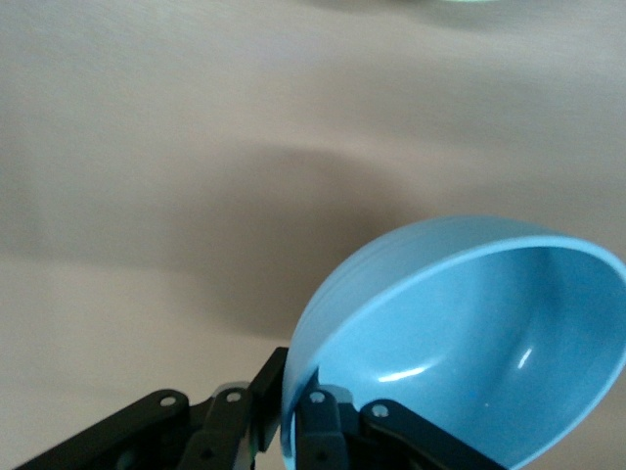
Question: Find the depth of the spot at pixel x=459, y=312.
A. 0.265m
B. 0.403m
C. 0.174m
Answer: C

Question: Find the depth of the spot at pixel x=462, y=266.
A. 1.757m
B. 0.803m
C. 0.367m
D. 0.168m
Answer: D

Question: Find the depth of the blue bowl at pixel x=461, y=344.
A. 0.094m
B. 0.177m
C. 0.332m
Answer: B

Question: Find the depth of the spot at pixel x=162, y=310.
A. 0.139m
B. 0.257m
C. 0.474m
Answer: B

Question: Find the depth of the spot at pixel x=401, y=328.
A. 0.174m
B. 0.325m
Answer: A

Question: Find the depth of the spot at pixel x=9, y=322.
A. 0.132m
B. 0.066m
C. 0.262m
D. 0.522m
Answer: C

